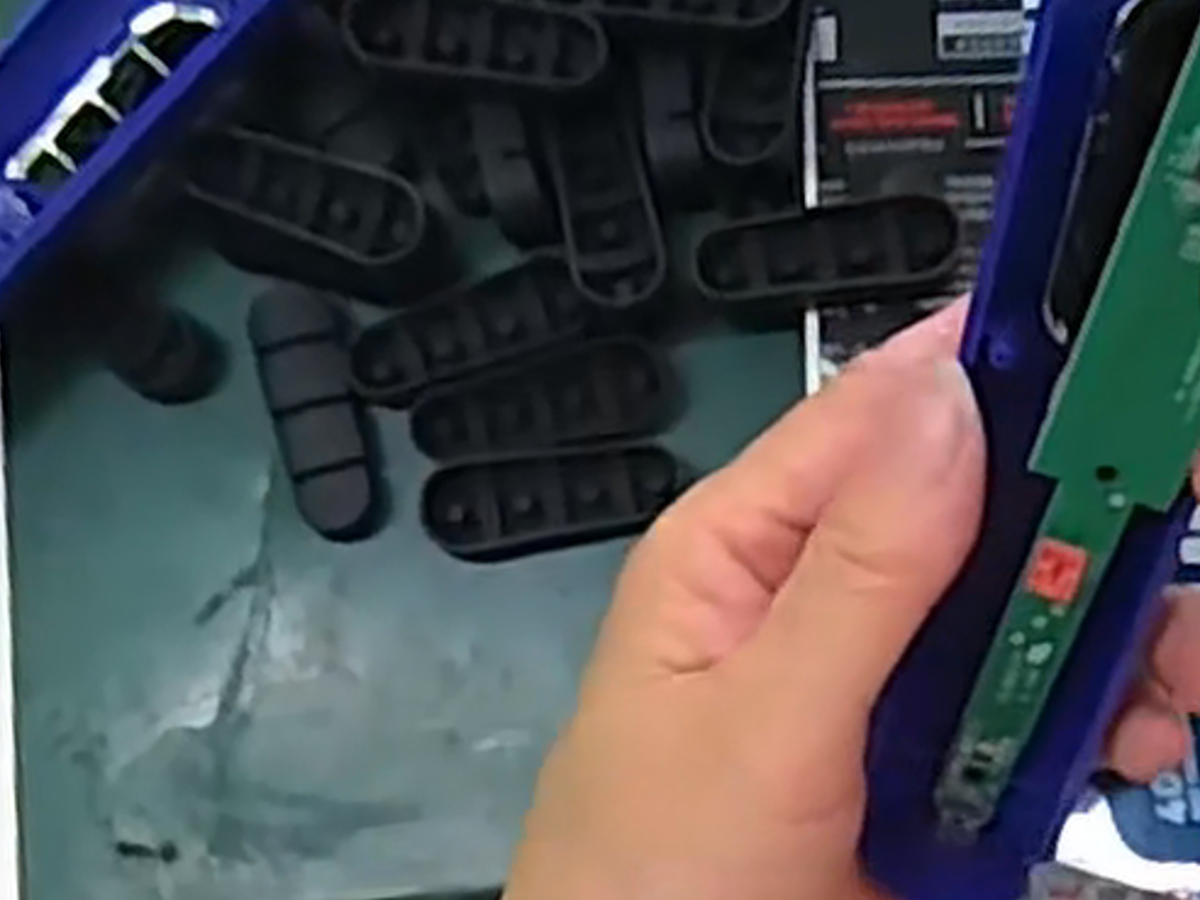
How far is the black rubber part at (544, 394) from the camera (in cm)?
32.9
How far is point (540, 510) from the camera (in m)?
0.326
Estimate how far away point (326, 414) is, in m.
0.331
